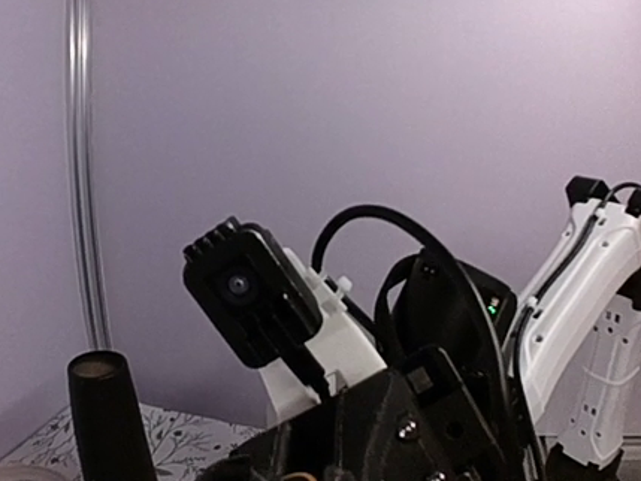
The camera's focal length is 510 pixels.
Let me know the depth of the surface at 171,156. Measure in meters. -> 0.763
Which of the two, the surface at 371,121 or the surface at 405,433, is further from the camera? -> surface at 371,121
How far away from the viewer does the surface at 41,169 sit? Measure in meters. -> 0.711
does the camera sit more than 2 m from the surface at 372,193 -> no
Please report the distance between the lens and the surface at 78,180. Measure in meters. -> 0.789
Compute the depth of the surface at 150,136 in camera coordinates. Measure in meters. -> 0.763
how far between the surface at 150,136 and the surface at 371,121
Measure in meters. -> 0.348
